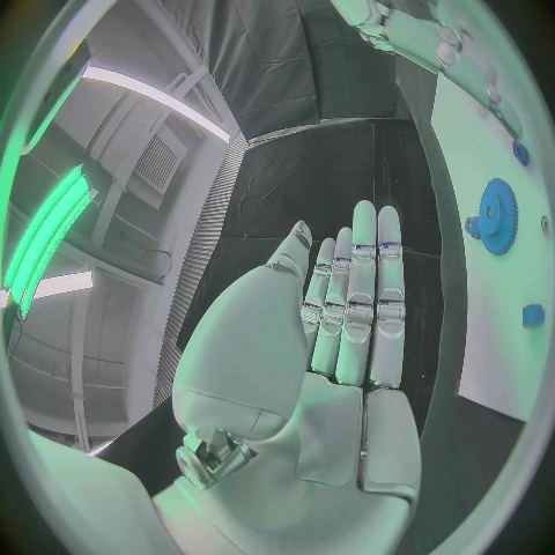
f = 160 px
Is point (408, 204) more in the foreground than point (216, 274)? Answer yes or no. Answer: Yes.
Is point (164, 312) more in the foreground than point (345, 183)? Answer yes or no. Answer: No.
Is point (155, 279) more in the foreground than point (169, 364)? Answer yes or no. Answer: No.
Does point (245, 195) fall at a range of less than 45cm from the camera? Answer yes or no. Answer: No.
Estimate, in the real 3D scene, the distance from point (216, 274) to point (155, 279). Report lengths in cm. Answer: Roughly 93.8cm.
